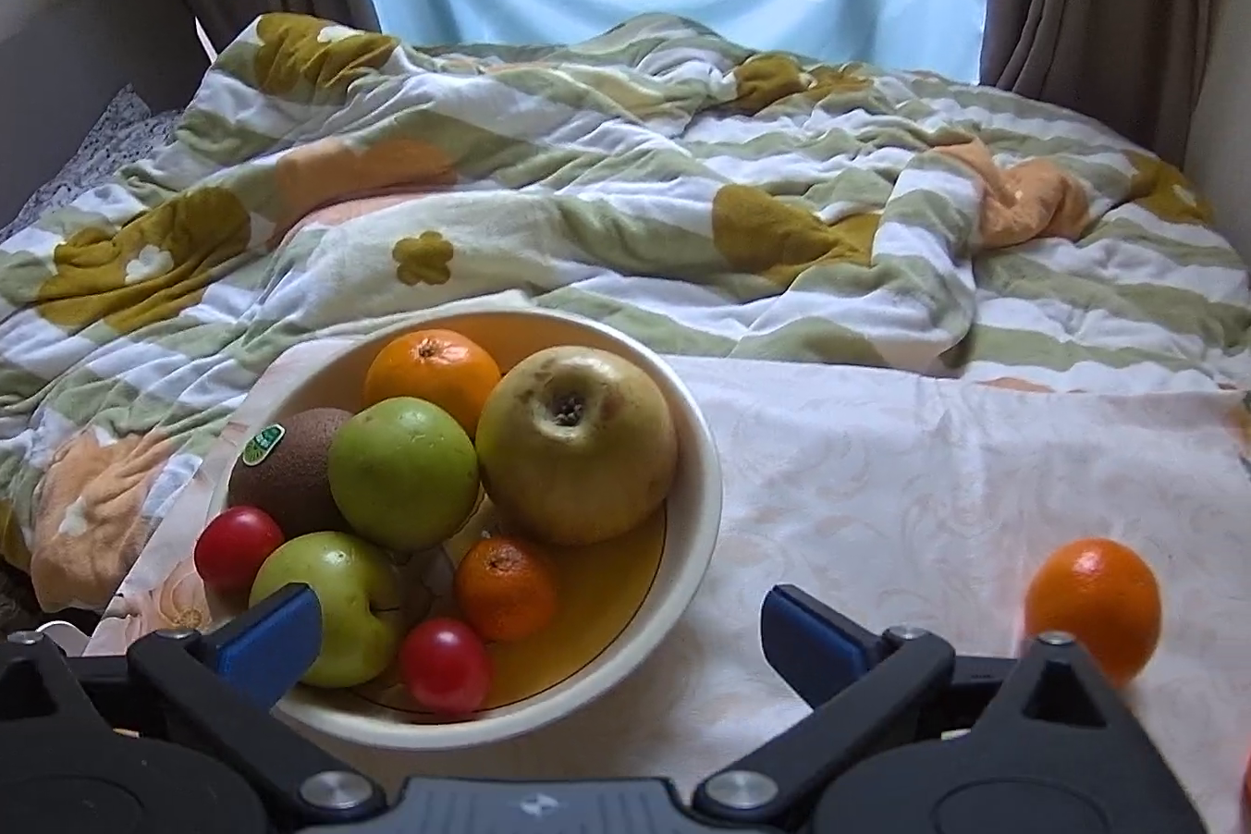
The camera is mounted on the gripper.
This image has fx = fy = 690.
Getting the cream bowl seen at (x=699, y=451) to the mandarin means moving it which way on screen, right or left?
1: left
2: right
1
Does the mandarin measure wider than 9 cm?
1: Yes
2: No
2
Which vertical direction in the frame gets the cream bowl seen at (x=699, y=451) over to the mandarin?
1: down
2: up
1
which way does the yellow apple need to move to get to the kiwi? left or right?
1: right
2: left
2
